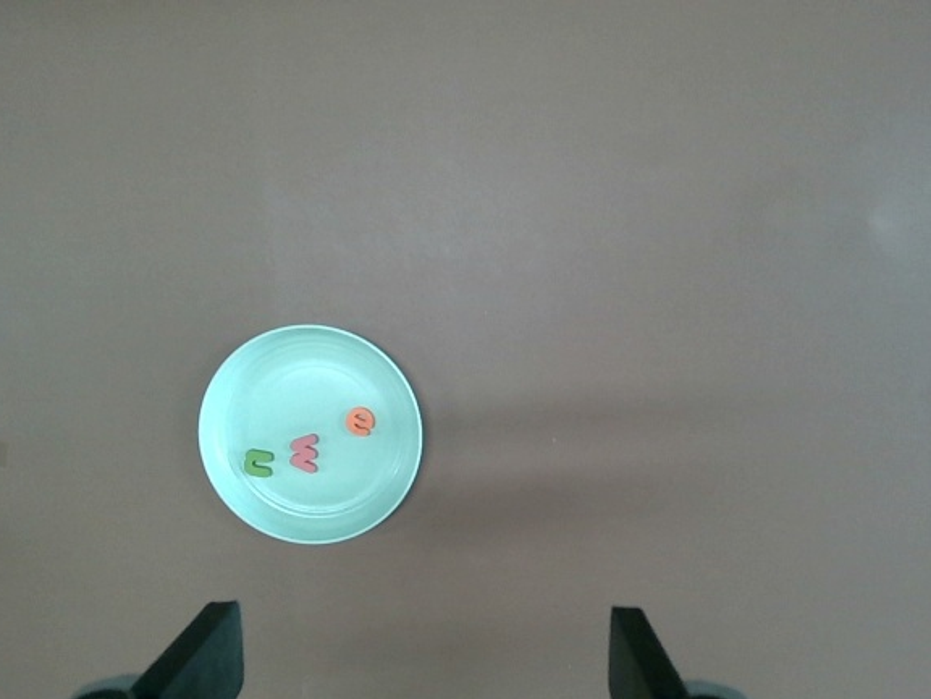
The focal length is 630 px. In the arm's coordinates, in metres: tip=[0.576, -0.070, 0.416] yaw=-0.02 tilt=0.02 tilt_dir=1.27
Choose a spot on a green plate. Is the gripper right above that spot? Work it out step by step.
Green plate: pixel (301, 372)
Spot straight below the gripper: (455, 410)
Gap right in the picture: about -0.139 m
Gap up in the picture: about 0.037 m
Picture right, in the arm's axes = (cos(yaw), sin(yaw)) = (cos(-0.02), sin(-0.02)) = (1.000, -0.020)
Picture up, in the arm's axes = (-sin(yaw), cos(yaw)) = (0.020, 1.000)
Move = gap right * picture right + gap up * picture up = -0.139 * (1.000, -0.020) + 0.037 * (0.020, 1.000) = (-0.138, 0.040) m
Target = tip + move = (0.576, -0.070) + (-0.138, 0.040) = (0.438, -0.030) m
Distance to move = sqrt((-0.138)^2 + 0.040^2) = 0.144 m
Lined up (within 0.02 m)? 0.144 >= 0.02, so no
